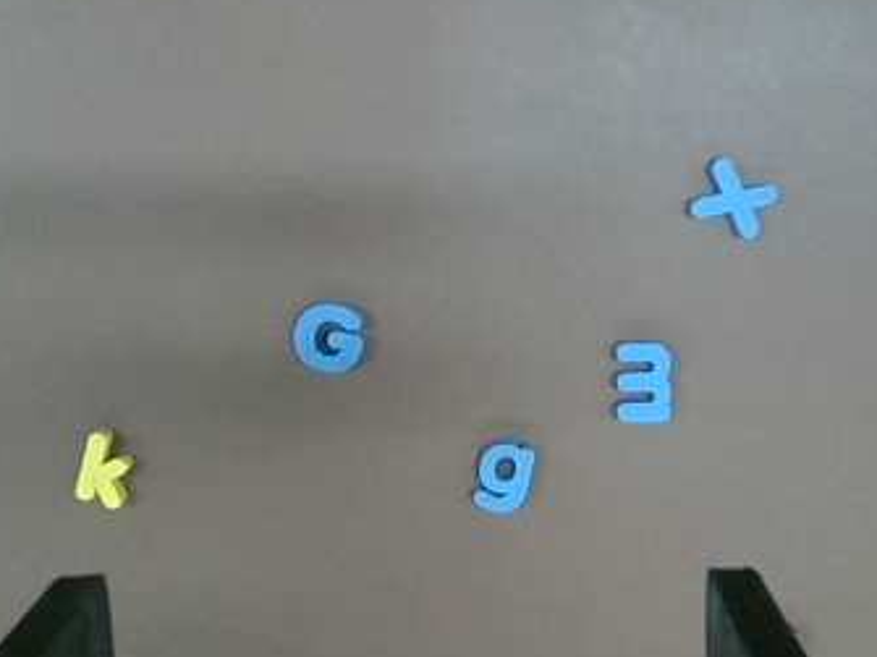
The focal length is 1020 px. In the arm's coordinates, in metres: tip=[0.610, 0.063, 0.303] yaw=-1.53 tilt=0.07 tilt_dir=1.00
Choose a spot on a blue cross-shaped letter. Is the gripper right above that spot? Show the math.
Blue cross-shaped letter: at (729, 200)
Where the gripper would land: (484, 300)
Offset right in the image ≈ 0.109 m
Offset up in the image ≈ 0.046 m
Image right, in the arm's axes = (cos(yaw), sin(yaw)) = (cos(-1.53), sin(-1.53)) = (0.041, -0.999)
Image up, in the arm's axes = (-sin(yaw), cos(yaw)) = (0.999, 0.041)
Move = offset right · image right + offset up · image up = 0.109 · (0.041, -0.999) + 0.046 · (0.999, 0.041) = (0.050, -0.107) m
Target = tip + move = (0.610, 0.063) + (0.050, -0.107) = (0.660, -0.044) m
Length of the move = √(0.050² + (-0.107)²) = 0.118 m
Lined up (within 0.02 m)? 0.118 ≥ 0.02, so no
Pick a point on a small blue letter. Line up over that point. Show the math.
Small blue letter: at (328, 338)
Where the gripper would land: (484, 300)
Offset right in the image ≈ -0.070 m
Offset up in the image ≈ -0.016 m
Image right, in the arm's axes = (cos(yaw), sin(yaw)) = (cos(-1.53), sin(-1.53)) = (0.041, -0.999)
Image up, in the arm's axes = (-sin(yaw), cos(yaw)) = (0.999, 0.041)
Move = offset right · image right + offset up · image up = -0.070 · (0.041, -0.999) + (-0.016) · (0.999, 0.041) = (-0.019, 0.069) m
Target = tip + move = (0.610, 0.063) + (-0.019, 0.069) = (0.591, 0.132) m
Length of the move = √((-0.019)² + 0.069²) = 0.072 m
Lined up already (within 0.02 m)? 0.072 ≥ 0.02, so no
